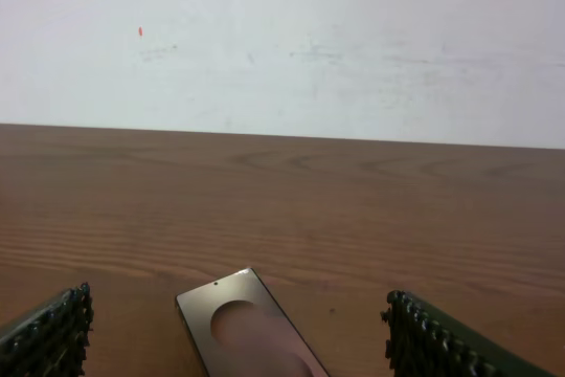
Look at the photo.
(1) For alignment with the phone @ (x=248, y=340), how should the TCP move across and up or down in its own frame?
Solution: right: 1 millimeter; down: 144 millimeters
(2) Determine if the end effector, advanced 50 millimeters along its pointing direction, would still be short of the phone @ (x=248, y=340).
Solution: yes
